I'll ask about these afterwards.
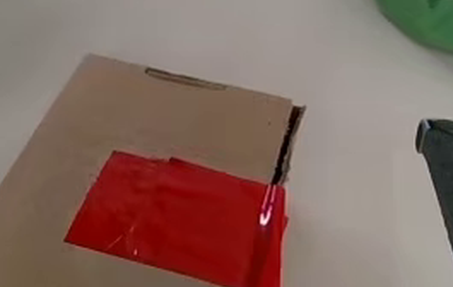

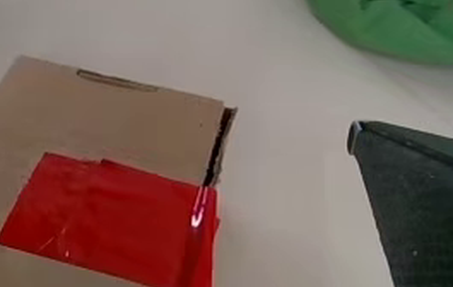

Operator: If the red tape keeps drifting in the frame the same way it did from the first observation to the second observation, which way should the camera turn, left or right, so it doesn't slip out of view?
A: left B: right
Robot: A
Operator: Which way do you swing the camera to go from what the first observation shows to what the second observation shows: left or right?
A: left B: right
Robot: B
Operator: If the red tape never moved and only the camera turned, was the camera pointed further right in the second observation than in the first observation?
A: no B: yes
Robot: B
